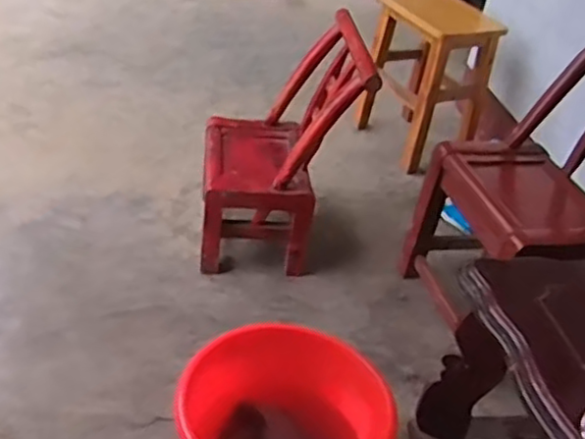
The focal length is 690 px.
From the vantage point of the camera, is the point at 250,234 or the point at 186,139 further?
the point at 186,139

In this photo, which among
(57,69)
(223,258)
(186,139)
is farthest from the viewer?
(57,69)

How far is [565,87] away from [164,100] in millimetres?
1107

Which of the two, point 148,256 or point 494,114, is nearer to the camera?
point 148,256

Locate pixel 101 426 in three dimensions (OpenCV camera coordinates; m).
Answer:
(-0.342, 0.372, 1.255)

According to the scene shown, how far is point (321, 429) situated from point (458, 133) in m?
1.175

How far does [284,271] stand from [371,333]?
0.249m

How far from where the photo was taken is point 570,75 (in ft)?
4.764

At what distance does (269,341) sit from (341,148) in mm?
1179

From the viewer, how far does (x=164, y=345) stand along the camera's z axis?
4.595ft

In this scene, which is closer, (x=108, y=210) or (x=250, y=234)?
(x=250, y=234)

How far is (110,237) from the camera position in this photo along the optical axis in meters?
1.706

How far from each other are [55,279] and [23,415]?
0.357m

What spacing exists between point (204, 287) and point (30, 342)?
14.50 inches

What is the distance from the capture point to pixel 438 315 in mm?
1458

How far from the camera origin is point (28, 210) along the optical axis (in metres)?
1.718

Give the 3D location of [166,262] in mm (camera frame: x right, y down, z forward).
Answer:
(-287, 98, 1590)

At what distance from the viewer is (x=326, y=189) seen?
73.28 inches

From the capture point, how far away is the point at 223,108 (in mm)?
2086

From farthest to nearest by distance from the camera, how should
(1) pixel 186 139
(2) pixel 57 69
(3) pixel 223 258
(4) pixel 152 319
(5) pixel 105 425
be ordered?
(2) pixel 57 69 > (1) pixel 186 139 > (3) pixel 223 258 > (4) pixel 152 319 > (5) pixel 105 425

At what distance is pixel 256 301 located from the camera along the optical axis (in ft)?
4.887

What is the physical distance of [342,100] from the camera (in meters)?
1.360

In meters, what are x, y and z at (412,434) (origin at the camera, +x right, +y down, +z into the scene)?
(0.200, 0.358, 1.155)
